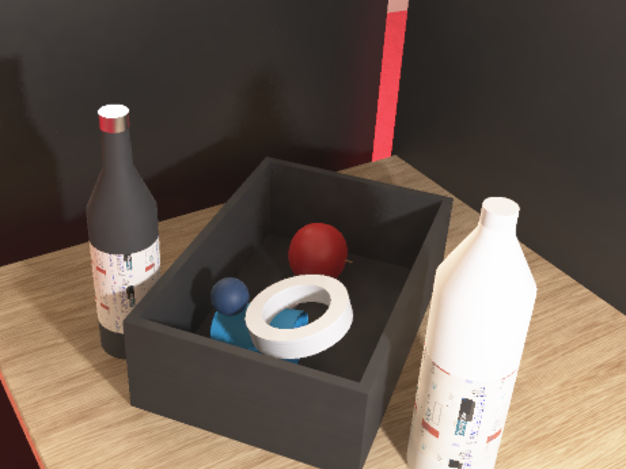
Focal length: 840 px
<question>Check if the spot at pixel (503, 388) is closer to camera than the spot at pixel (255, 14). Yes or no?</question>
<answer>yes</answer>
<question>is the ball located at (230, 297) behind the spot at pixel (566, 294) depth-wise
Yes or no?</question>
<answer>no</answer>
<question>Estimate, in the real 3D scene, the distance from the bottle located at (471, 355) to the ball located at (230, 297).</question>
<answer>That's roughly 29.0 centimeters.</answer>
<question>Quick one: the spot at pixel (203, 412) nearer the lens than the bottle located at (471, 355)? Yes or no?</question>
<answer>no</answer>
